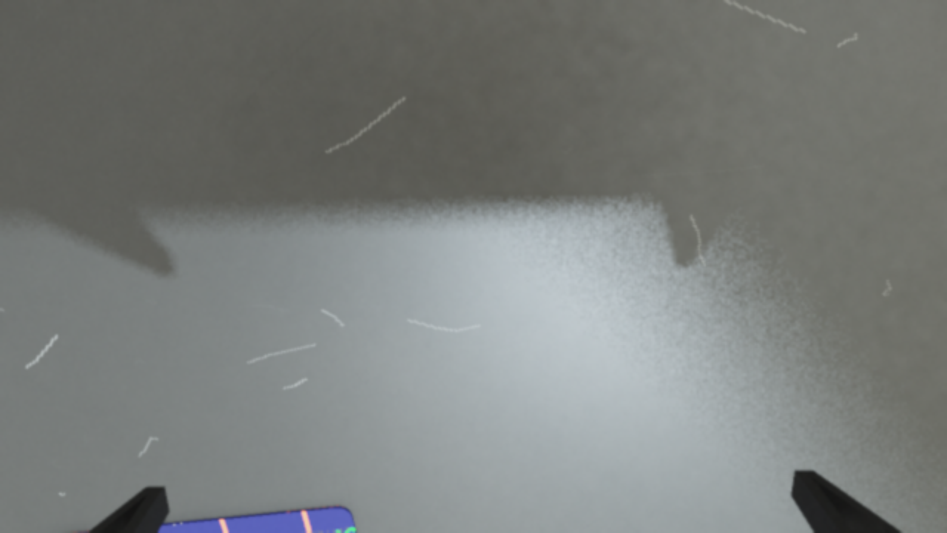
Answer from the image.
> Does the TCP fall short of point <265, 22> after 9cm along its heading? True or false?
false
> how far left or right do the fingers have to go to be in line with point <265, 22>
left 3.9cm
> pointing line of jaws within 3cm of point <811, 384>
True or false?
false
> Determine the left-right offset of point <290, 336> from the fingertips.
left 4.0cm
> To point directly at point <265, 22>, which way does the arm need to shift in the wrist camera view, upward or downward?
up
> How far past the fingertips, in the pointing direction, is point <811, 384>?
around 4.9cm
